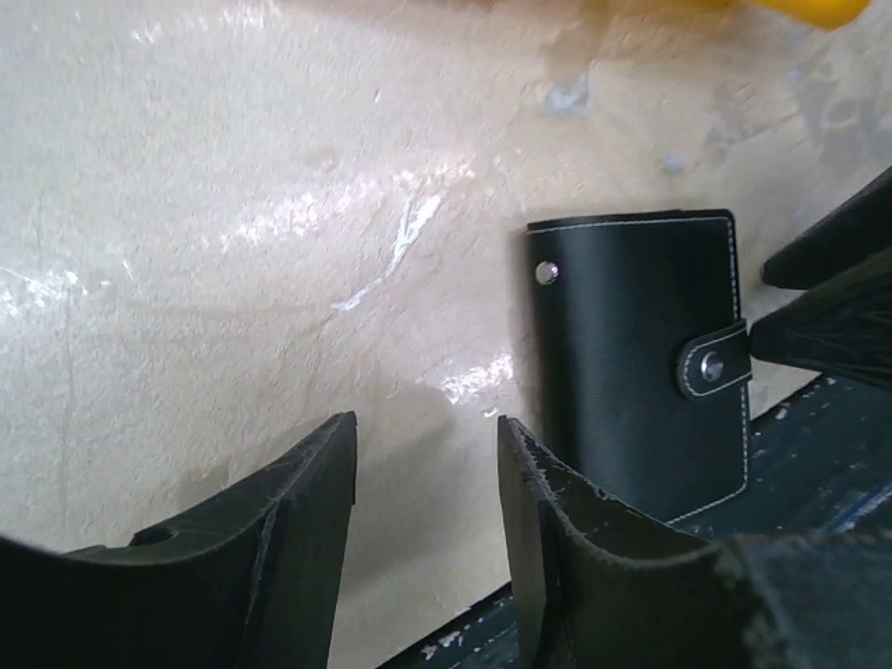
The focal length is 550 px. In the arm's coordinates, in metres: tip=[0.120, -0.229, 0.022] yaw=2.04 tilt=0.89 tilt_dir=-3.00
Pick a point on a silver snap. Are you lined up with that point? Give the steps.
Silver snap: pixel (714, 365)
Where the gripper would land if lowered straight down: (409, 420)
Offset right in the picture ~ 0.097 m
Offset up in the picture ~ 0.016 m
Picture right, in the arm's axes = (cos(yaw), sin(yaw)) = (cos(2.04), sin(2.04)) = (-0.452, 0.892)
Picture up, in the arm's axes = (-sin(yaw), cos(yaw)) = (-0.892, -0.452)
Move = offset right * picture right + offset up * picture up = 0.097 * (-0.452, 0.892) + 0.016 * (-0.892, -0.452) = (-0.058, 0.079) m
Goal = tip + move = (0.120, -0.229) + (-0.058, 0.079) = (0.062, -0.150) m
Length of the move = sqrt((-0.058)**2 + 0.079**2) = 0.098 m
Lined up (within 0.02 m)? 0.098 >= 0.02, so no
